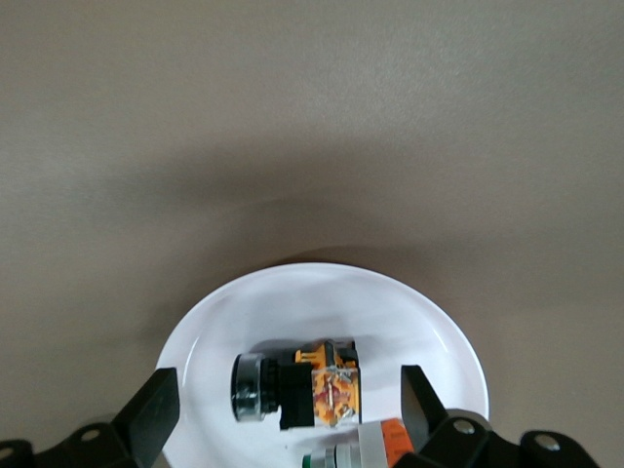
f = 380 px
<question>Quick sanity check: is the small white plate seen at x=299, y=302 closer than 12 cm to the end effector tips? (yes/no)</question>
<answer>Yes.</answer>
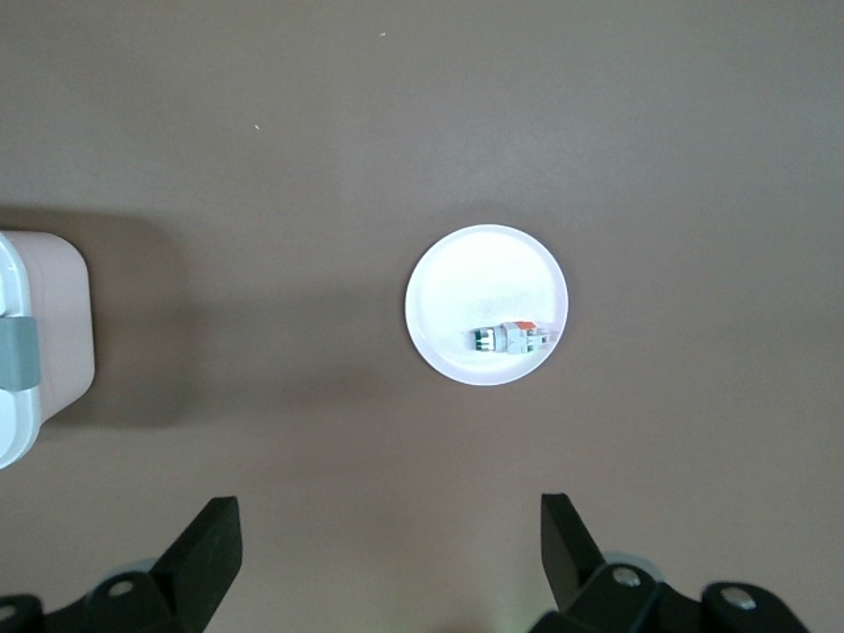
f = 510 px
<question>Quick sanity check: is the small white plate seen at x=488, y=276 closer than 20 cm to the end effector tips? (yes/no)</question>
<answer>No.</answer>
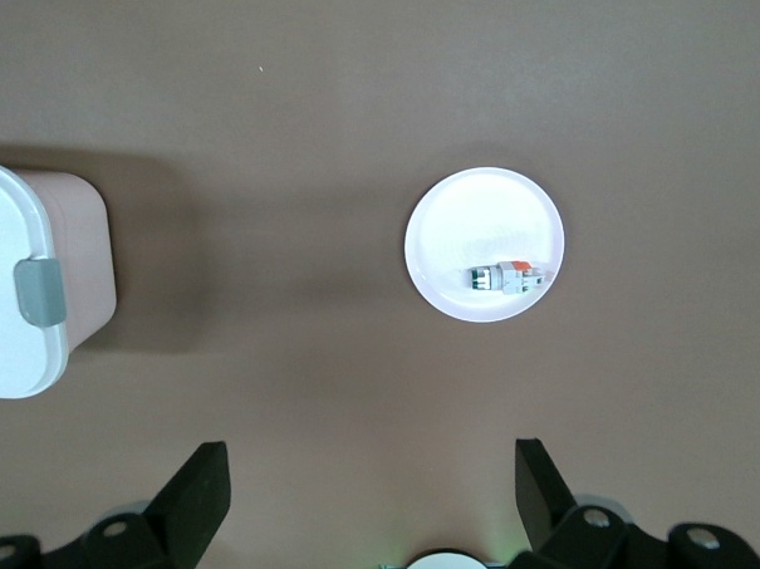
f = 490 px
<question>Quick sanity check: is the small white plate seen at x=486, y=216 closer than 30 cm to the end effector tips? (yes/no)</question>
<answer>No.</answer>
